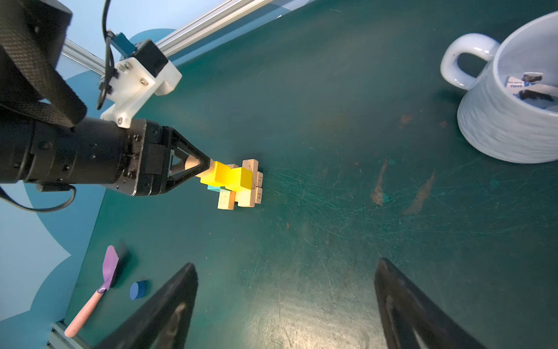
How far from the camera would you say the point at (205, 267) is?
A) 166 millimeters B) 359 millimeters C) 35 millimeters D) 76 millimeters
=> B
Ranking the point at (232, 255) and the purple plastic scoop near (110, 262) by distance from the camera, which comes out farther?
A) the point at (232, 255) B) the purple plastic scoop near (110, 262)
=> B
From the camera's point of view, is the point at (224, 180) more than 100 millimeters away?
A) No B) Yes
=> B
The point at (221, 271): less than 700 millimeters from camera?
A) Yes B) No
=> A
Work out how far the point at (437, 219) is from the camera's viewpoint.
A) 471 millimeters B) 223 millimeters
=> B
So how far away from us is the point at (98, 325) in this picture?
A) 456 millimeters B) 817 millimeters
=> A
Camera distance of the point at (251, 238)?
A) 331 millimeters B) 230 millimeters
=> A
